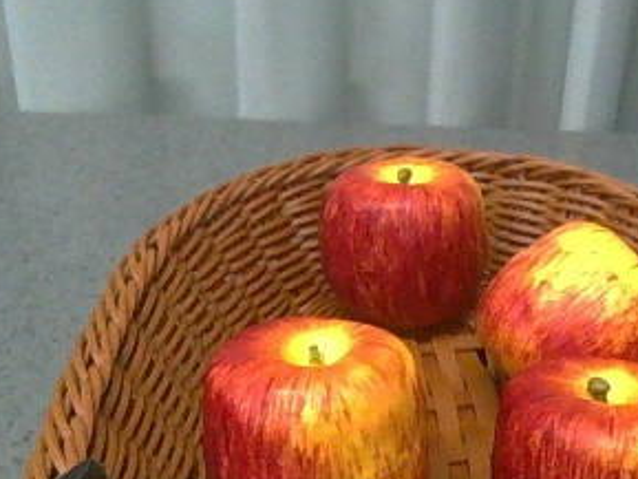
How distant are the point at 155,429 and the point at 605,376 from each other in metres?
0.14

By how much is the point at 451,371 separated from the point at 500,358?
52mm

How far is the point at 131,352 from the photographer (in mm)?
294

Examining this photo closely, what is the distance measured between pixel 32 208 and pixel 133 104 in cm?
18.9

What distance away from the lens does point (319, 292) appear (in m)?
0.41

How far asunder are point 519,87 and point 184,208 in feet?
1.26

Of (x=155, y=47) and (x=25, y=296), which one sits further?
(x=155, y=47)

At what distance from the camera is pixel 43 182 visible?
0.57 meters

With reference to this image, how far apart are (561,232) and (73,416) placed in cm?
17.2

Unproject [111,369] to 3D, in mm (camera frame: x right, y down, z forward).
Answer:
(-63, 40, 271)

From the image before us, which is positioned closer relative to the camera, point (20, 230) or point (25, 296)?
point (25, 296)

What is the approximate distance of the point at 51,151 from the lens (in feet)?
2.01

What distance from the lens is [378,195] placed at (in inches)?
13.60

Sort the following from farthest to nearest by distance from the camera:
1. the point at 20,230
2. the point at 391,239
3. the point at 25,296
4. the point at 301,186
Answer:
1. the point at 20,230
2. the point at 25,296
3. the point at 301,186
4. the point at 391,239

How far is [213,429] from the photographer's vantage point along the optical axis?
0.24 m

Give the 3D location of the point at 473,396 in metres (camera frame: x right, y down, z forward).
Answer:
(0.061, 0.062, 0.342)

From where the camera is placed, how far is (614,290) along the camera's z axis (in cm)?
28.2

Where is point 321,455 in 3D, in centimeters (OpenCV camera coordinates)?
(0.1, 5.8, 23.2)

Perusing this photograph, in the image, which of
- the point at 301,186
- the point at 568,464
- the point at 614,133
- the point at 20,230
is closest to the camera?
the point at 568,464

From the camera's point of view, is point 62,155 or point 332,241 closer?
point 332,241

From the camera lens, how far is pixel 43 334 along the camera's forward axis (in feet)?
1.34

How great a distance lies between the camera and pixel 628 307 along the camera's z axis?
0.28 m
